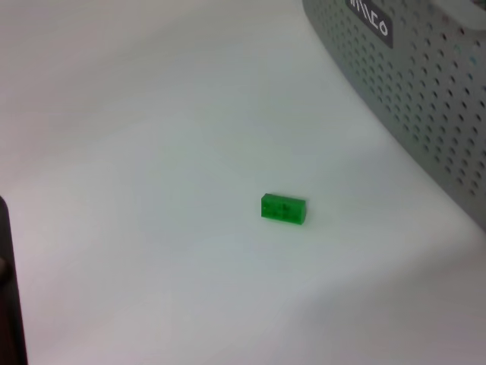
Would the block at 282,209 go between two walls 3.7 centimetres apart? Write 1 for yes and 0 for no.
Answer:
1
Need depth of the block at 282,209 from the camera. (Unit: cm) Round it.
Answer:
About 33 centimetres.
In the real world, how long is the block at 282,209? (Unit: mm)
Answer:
About 33 millimetres.
